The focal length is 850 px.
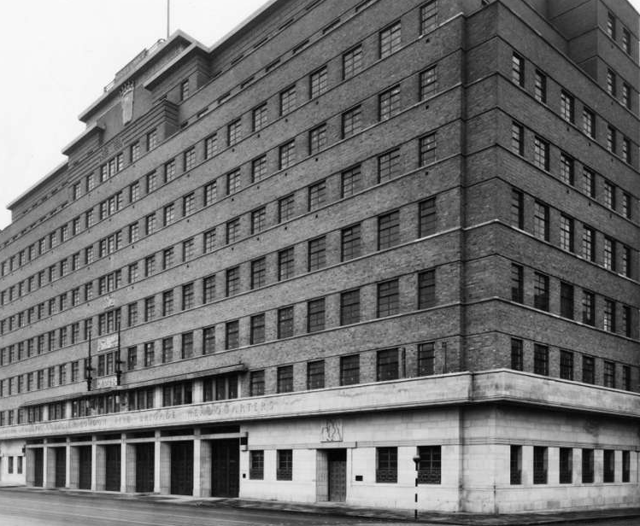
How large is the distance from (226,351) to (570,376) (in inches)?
767

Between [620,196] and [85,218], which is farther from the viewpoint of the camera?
[85,218]

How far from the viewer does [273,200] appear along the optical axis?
155ft

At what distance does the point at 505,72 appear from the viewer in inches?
1497

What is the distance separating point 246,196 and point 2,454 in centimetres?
4524

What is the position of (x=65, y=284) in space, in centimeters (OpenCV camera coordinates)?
(-2140, 183, 7065)

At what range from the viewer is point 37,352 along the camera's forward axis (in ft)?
246

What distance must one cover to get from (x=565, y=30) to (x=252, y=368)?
25655 mm

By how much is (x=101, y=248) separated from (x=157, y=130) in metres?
11.9

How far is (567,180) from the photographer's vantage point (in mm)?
42584

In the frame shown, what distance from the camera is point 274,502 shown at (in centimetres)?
4305

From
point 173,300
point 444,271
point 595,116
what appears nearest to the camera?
point 444,271

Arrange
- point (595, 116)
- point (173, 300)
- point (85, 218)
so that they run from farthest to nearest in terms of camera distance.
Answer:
point (85, 218) > point (173, 300) > point (595, 116)

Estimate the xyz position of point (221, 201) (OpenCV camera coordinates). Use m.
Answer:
(-6.01, -3.74, 51.49)

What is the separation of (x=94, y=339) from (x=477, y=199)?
124ft

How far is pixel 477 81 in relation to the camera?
3781cm

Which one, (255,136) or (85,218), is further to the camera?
(85,218)

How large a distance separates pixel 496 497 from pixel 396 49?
2125 centimetres

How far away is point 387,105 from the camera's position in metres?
41.3

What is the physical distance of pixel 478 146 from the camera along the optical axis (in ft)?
123

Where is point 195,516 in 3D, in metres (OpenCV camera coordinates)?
(-4.84, 9.79, 33.10)

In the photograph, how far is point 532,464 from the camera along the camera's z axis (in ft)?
121

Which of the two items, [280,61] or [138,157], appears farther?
[138,157]
